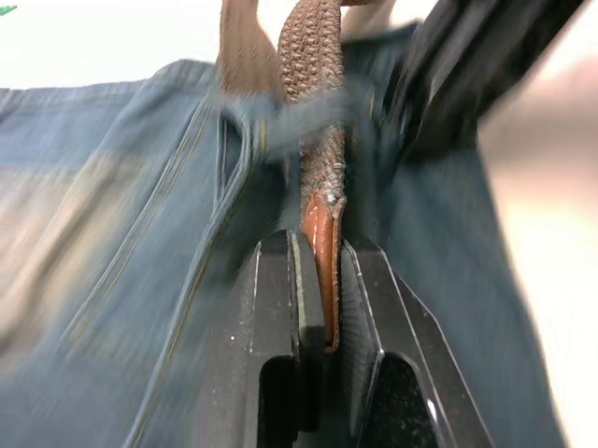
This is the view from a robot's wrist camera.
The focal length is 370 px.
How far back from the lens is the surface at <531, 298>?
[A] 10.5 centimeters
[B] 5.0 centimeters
A
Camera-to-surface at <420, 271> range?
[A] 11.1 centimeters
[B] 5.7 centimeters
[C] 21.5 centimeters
A
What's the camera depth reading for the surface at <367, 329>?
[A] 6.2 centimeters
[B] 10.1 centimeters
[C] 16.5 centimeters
A
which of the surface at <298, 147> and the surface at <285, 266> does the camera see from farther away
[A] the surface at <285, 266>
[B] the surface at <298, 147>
B
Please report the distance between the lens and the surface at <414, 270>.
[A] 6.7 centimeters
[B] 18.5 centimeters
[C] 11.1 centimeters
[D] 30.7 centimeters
C
